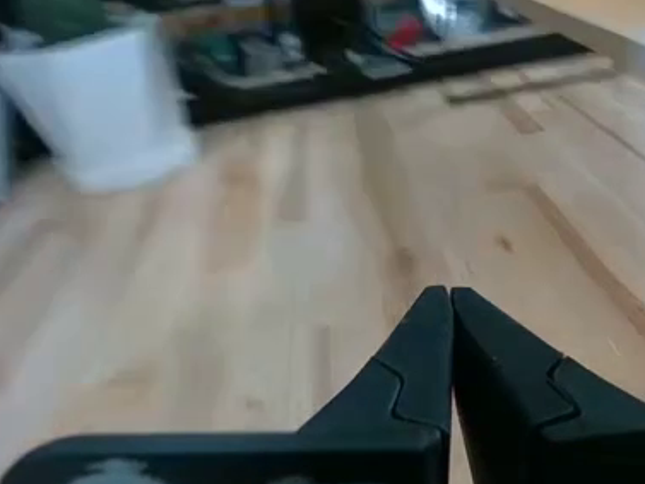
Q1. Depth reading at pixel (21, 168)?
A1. 67.4 centimetres

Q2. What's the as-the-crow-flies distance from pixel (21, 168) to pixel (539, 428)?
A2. 72.0 centimetres

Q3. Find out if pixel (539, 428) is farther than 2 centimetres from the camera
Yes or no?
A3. yes

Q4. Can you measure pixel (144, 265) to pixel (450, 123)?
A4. 31.2 centimetres

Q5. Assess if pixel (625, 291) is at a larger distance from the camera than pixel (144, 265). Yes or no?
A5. no

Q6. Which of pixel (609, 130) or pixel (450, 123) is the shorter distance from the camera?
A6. pixel (609, 130)

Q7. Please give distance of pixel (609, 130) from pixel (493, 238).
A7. 19.3 centimetres

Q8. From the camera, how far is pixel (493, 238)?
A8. 36.2 centimetres

